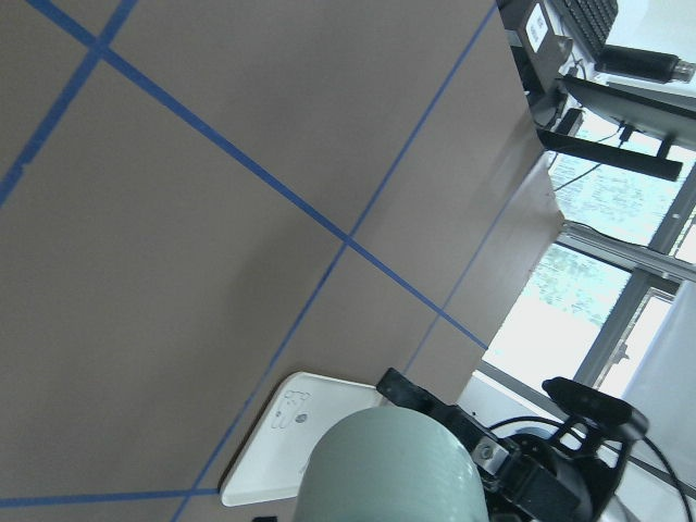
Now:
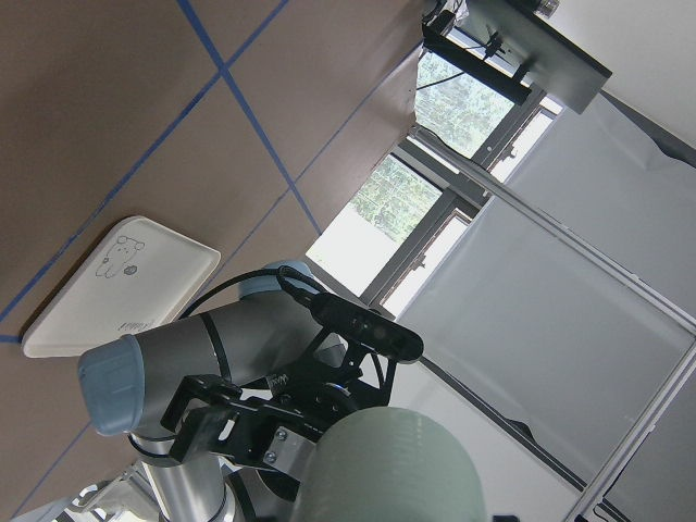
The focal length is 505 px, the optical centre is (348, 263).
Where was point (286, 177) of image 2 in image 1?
[432, 306]
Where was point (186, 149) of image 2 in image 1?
[330, 309]
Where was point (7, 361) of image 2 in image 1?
[210, 510]
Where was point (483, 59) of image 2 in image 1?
[619, 146]
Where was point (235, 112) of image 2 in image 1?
[367, 268]
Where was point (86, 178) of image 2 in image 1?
[251, 353]
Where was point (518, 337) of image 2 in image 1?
out of view
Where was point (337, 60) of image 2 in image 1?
[456, 196]
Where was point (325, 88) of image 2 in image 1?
[451, 222]
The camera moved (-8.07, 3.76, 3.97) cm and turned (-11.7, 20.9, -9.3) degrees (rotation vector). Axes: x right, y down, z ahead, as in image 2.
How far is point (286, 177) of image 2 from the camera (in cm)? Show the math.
In image 1: (432, 306)
Lens distortion: small
Without the rotation = (432, 306) rotated by (11.7, -20.9, 9.3) degrees = (246, 200)
Disparity in x = 246 - 286 = -40 px
Pixels from centre = 246 - 348 = -102 px
Depth = (focal length * move right - pixels from centre * move ahead) / disparity = (505 * (-8.07) - (-102) * 3.97) / (-40) = (-4075.35 - (-404.94)) / (-40) = -3670.41 / (-40) = 91.8 cm
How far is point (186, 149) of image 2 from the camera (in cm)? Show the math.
In image 1: (330, 309)
Lens distortion: small
Without the rotation = (330, 309) rotated by (11.7, -20.9, 9.3) degrees = (135, 184)
Disparity in x = 135 - 186 = -51 px
Pixels from centre = 135 - 348 = -213 px
Depth = (focal length * move right - pixels from centre * move ahead) / disparity = (505 * (-8.07) - (-213) * 3.97) / (-51) = (-4075.35 - (-845.61)) / (-51) = -3229.74 / (-51) = 63.3 cm
